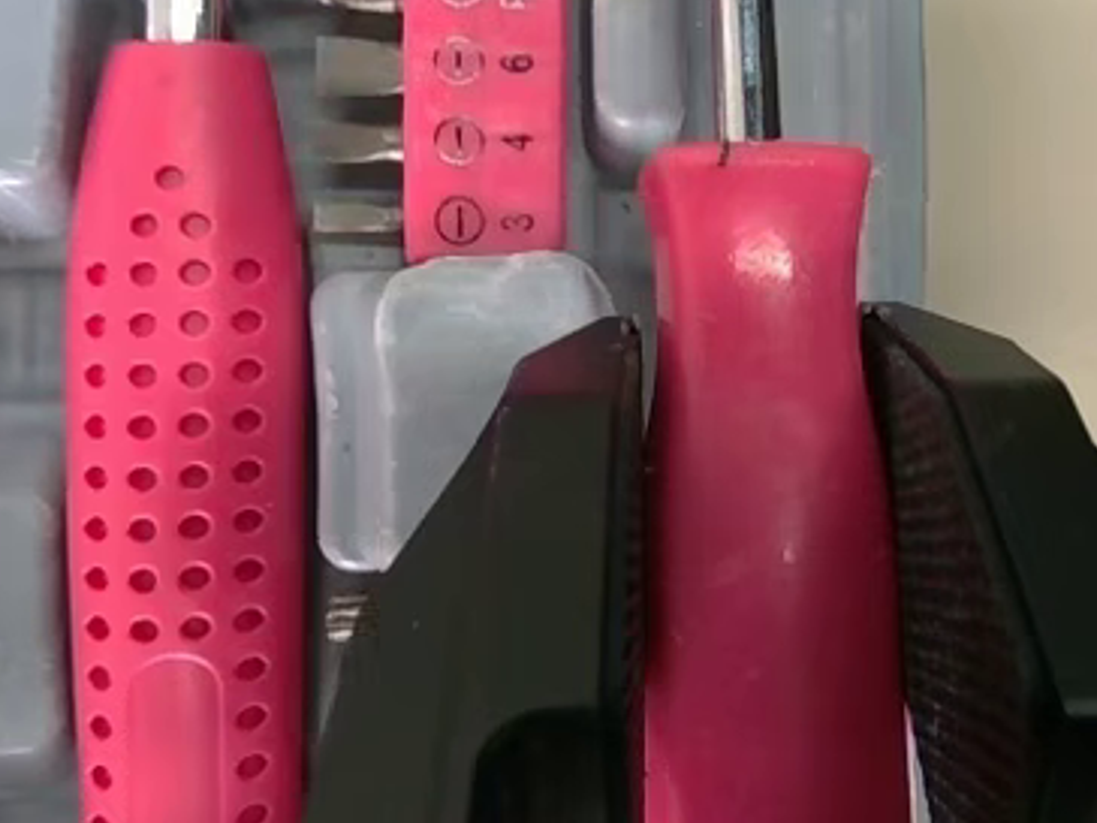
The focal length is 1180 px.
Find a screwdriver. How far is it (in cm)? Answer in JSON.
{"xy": [182, 278], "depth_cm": 10.9}
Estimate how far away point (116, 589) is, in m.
0.107
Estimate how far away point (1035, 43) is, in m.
0.137
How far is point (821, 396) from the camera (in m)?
0.088
